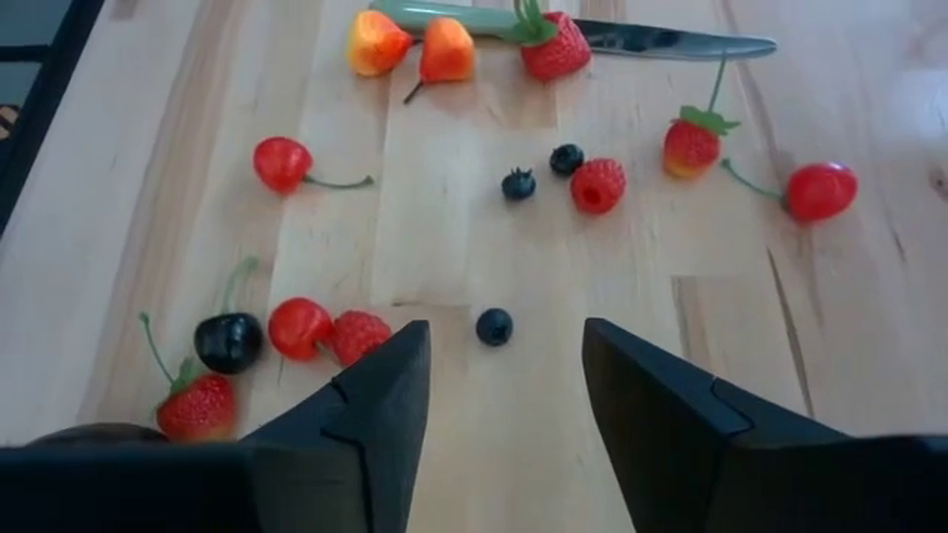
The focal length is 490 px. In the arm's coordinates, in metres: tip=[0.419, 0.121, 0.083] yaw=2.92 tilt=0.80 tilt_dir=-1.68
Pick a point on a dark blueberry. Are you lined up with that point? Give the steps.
Dark blueberry: at (495, 323)
Spot straight below the gripper: (524, 407)
Offset right in the image ≈ -0.010 m
Offset up in the image ≈ 0.032 m
Image right, in the arm's axes = (cos(yaw), sin(yaw)) = (cos(2.92), sin(2.92)) = (-0.976, 0.220)
Image up, in the arm's axes = (-sin(yaw), cos(yaw)) = (-0.220, -0.976)
Move = offset right × image right + offset up × image up = -0.010 × (-0.976, 0.220) + 0.032 × (-0.220, -0.976) = (0.003, -0.033) m
Goal = tip + move = (0.419, 0.121) + (0.003, -0.033) = (0.422, 0.088) m
Length of the move = √(0.003² + (-0.033)²) = 0.033 m
Lined up (within 0.02 m)? 0.033 ≥ 0.02, so no
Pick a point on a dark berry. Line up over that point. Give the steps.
Dark berry: at (568, 157)
Spot straight below the gripper: (524, 407)
Offset right in the image ≈ 0.025 m
Offset up in the image ≈ 0.110 m
Image right, in the arm's axes = (cos(yaw), sin(yaw)) = (cos(2.92), sin(2.92)) = (-0.976, 0.220)
Image up, in the arm's axes = (-sin(yaw), cos(yaw)) = (-0.220, -0.976)
Move = offset right × image right + offset up × image up = 0.025 × (-0.976, 0.220) + 0.110 × (-0.220, -0.976) = (-0.049, -0.102) m
Goal = tip + move = (0.419, 0.121) + (-0.049, -0.102) = (0.370, 0.019) m
Length of the move = √((-0.049)² + (-0.102)²) = 0.113 m
Lined up to begin with (within 0.02 m)? 0.113 ≥ 0.02, so no
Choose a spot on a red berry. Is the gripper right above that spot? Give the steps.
Red berry: at (597, 185)
Spot straight below the gripper: (524, 407)
Offset right in the image ≈ 0.035 m
Offset up in the image ≈ 0.089 m
Image right, in the arm's axes = (cos(yaw), sin(yaw)) = (cos(2.92), sin(2.92)) = (-0.976, 0.220)
Image up, in the arm's axes = (-sin(yaw), cos(yaw)) = (-0.220, -0.976)
Move = offset right × image right + offset up × image up = 0.035 × (-0.976, 0.220) + 0.089 × (-0.220, -0.976) = (-0.054, -0.079) m
Goal = tip + move = (0.419, 0.121) + (-0.054, -0.079) = (0.365, 0.042) m
Length of the move = √((-0.054)² + (-0.079)²) = 0.096 m
Lined up (within 0.02 m)? 0.096 ≥ 0.02, so no
